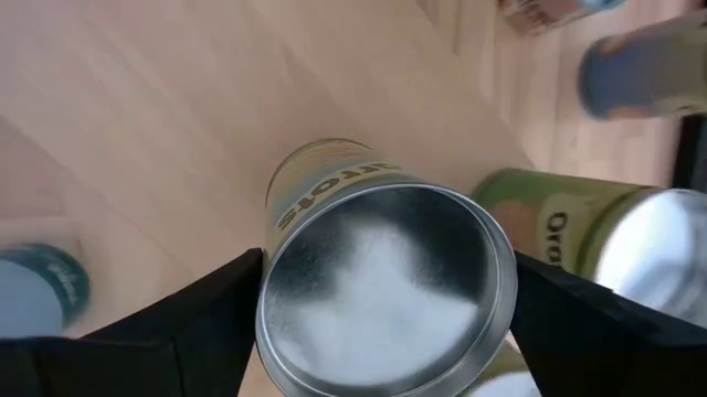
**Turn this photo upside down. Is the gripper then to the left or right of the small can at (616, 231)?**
right

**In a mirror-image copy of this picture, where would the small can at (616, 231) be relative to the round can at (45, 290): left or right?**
left

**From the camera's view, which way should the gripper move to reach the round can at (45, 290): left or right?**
left

